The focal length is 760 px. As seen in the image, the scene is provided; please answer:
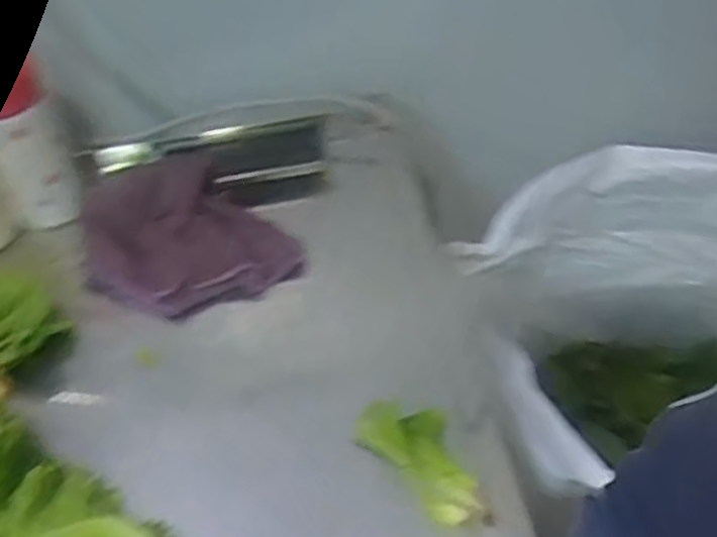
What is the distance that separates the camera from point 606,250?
838 mm

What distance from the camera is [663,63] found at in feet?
3.34

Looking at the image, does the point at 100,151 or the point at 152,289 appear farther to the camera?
the point at 100,151

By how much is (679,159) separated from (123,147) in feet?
1.79

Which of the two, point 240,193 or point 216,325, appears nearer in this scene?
point 216,325

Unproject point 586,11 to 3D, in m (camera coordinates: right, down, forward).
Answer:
(0.299, -0.338, 1.000)

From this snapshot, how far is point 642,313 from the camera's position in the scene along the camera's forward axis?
89.3 cm

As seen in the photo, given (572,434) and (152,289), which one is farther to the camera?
(152,289)

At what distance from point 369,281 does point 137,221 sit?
0.20 metres

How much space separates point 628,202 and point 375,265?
0.982ft

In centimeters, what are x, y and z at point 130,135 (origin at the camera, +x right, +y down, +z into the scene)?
(-23.2, -13.5, 77.5)

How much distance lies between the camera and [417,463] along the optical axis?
0.51 m

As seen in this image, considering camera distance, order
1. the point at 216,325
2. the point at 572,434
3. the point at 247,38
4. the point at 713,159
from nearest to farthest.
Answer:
1. the point at 572,434
2. the point at 216,325
3. the point at 713,159
4. the point at 247,38

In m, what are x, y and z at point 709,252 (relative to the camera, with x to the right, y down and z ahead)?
(0.373, -0.017, 0.808)

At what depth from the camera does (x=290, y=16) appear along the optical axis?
91.8 cm

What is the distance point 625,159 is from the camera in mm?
742

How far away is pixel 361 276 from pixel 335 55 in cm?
37.5

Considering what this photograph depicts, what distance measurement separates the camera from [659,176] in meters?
0.74

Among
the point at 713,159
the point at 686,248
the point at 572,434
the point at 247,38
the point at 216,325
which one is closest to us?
the point at 572,434

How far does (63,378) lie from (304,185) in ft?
0.91

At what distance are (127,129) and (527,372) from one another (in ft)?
1.58

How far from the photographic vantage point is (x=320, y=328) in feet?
2.10

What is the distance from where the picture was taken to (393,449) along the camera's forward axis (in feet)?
1.70
